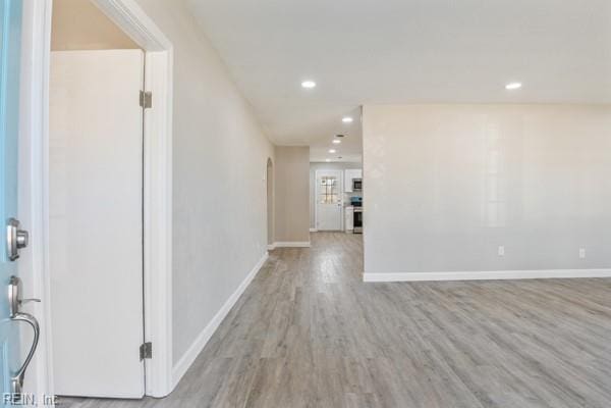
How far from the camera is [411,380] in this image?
2066 mm

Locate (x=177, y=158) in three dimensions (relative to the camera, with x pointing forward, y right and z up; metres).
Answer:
(2.03, -0.82, 0.29)

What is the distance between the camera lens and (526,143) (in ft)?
15.3

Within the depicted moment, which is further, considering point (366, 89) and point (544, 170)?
point (544, 170)

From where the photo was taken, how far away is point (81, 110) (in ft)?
5.87

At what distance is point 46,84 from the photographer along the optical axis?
937 millimetres

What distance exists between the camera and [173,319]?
1.97 meters

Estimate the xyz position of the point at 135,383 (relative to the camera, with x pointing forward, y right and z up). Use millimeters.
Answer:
(1845, -991, -1044)

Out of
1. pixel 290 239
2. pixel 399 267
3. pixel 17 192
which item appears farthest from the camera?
pixel 290 239

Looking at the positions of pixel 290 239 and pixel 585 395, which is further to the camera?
pixel 290 239

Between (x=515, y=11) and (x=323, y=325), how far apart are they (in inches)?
116

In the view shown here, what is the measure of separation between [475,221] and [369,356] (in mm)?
3135

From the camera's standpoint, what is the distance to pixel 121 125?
70.8 inches

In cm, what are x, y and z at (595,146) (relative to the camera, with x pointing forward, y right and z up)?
(472, 433, 86)

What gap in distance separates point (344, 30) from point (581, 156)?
14.6ft

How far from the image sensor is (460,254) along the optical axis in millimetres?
4625

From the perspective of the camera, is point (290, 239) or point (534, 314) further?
point (290, 239)

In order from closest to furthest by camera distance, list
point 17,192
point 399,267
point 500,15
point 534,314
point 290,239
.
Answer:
point 17,192, point 500,15, point 534,314, point 399,267, point 290,239

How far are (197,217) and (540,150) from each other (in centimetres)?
493

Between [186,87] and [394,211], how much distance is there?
131 inches

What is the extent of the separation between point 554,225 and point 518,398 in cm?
382

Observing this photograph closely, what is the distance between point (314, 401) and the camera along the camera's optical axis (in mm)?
1845

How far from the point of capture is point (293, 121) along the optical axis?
5.46 metres
